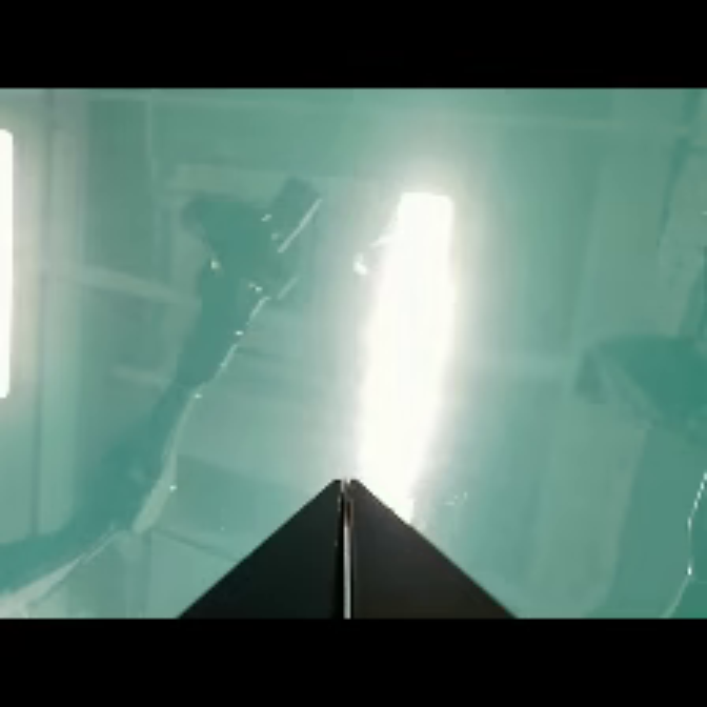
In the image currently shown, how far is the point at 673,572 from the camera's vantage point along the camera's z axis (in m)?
0.304

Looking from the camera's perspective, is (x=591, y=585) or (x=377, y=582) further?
(x=591, y=585)

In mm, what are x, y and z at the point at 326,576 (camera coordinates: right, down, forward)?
(3, 33, 129)

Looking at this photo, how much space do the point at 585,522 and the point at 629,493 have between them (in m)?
0.023

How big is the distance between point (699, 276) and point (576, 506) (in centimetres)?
10.7

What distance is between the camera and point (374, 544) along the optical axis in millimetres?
129

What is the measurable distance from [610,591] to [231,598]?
258 millimetres

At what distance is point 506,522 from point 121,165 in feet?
0.897

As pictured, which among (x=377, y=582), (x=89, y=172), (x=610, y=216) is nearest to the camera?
(x=377, y=582)

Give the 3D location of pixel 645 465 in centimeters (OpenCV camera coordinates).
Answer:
(14.1, 3.0, 30.1)

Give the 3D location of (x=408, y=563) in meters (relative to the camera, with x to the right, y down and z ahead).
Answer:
(0.017, 0.028, 0.120)

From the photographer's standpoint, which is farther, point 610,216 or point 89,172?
point 89,172

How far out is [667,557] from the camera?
0.304 metres

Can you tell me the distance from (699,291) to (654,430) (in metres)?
0.058

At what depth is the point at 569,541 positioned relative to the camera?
0.320 meters

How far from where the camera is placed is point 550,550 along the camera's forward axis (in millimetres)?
325

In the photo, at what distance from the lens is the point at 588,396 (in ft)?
1.006

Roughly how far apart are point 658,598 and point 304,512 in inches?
9.03

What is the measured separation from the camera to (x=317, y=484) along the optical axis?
373mm

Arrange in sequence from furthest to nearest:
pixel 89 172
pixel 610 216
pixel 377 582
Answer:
pixel 89 172, pixel 610 216, pixel 377 582

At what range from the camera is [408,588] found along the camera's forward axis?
111mm

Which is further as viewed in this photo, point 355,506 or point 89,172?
point 89,172

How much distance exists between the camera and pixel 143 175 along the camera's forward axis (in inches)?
15.34
